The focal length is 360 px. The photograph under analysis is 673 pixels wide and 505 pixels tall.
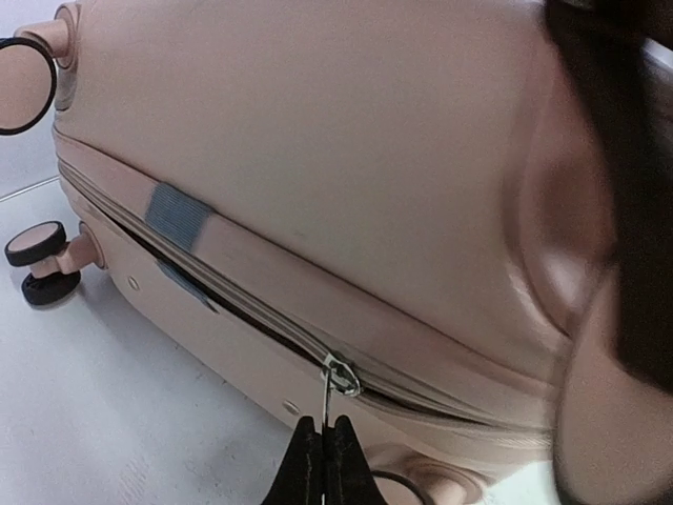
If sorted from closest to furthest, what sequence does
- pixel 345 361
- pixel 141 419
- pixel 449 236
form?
pixel 449 236 → pixel 345 361 → pixel 141 419

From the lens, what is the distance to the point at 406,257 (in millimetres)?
81

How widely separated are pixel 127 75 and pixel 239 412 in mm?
192

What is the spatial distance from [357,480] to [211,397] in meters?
0.171

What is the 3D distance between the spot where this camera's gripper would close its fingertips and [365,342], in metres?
0.029

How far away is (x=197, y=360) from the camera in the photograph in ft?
0.741

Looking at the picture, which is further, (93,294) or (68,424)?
(93,294)

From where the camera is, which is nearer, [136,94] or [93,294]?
[136,94]

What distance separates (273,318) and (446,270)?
0.058 metres

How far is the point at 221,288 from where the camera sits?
12.2cm

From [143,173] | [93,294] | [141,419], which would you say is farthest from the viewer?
[93,294]

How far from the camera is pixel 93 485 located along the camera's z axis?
0.138 metres

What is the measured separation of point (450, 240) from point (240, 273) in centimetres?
6.6

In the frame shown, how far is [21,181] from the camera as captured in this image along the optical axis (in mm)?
363

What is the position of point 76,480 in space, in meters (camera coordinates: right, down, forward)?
(-0.140, 0.130, 0.136)

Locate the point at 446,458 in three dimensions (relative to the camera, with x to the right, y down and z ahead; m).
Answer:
(0.039, 0.070, 0.101)

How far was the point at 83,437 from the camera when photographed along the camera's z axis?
0.158 metres

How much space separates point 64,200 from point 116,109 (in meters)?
0.301

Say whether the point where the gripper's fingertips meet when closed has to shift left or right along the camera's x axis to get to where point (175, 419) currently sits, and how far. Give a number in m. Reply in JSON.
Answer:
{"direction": "left", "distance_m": 0.091}

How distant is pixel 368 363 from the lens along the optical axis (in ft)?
0.335

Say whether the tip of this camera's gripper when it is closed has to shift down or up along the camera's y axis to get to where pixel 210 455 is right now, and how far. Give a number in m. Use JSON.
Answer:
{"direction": "down", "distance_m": 0.066}

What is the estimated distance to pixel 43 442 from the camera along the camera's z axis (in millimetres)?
145

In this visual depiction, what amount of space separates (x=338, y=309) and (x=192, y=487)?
14.9 centimetres

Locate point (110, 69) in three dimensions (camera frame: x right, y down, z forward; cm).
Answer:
(-9.6, -7.9, 12.6)

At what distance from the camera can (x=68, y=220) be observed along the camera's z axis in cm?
31.5

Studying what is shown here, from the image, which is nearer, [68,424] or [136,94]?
[136,94]

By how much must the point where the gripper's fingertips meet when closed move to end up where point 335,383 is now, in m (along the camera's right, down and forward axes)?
(0.004, -0.009, 0.016)
